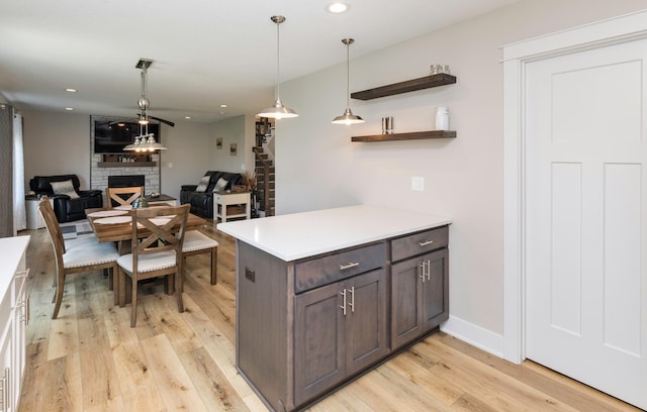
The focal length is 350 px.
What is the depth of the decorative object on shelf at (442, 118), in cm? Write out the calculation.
Edges: (442, 106), (442, 130)
Real span: about 17.5 cm
Span in the image = 130 - 106 = 24 px
Distance from the camera = focal length * real span / span in the image = 350 * 17.5 / 24 = 255.2 cm
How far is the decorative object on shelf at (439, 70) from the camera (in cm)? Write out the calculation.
Edges: (429, 70), (450, 69)
Real span: about 14.8 cm
Span in the image = sqrt((450 - 429)^2 + (70 - 69)^2) = 21 px
Distance from the camera = focal length * real span / span in the image = 350 * 14.8 / 21 = 246.7 cm
